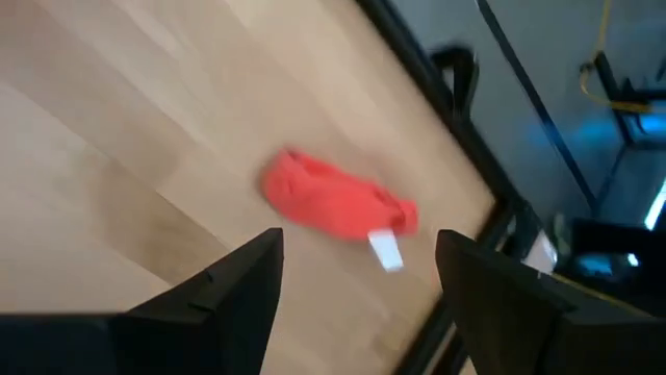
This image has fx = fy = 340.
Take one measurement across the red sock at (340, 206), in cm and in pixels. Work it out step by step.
Physical size ≈ 15.0 cm
Endpoints: (264, 168), (398, 235)
Apparent size = √((398 − 264)² + (235 − 168)²) = 150 px
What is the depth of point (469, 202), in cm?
43.0
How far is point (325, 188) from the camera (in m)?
0.293
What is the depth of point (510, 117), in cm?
181.4
